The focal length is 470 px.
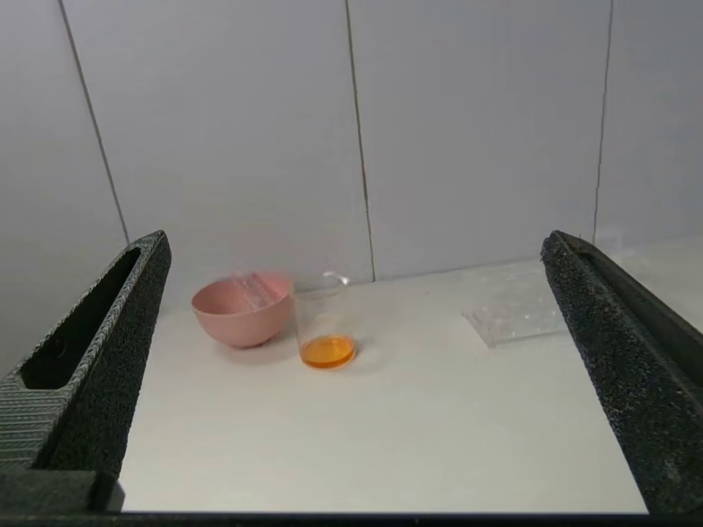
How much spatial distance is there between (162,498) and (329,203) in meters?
0.50

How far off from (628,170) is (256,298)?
657 millimetres

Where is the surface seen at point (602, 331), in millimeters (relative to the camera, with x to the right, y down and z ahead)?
(50, 14, 98)

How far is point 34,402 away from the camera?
0.07m

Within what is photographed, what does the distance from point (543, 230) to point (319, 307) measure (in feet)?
1.39

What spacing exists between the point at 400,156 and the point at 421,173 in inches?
1.77

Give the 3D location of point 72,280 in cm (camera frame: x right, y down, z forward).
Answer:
(-48.1, 3.0, 77.7)

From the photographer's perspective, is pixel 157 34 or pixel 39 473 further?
pixel 157 34

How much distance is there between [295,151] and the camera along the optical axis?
74.4 cm

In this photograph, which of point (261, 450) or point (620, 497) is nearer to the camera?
point (620, 497)

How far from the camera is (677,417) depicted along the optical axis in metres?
0.08

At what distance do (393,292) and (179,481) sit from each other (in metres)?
0.43

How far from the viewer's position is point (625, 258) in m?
0.80

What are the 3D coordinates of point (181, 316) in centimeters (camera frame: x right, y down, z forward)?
(-28.3, 8.8, 76.5)

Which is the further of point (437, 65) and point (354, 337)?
point (437, 65)

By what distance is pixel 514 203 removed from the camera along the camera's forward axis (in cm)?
82.5

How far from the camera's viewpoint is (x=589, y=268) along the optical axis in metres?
0.11

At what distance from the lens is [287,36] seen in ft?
2.23

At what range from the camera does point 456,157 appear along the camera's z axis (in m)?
0.78

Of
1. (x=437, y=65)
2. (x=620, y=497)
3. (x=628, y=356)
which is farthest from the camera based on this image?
(x=437, y=65)

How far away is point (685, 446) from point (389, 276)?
30.51 inches

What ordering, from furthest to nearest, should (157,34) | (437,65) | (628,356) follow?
(437,65) → (157,34) → (628,356)

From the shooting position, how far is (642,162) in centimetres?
82.1
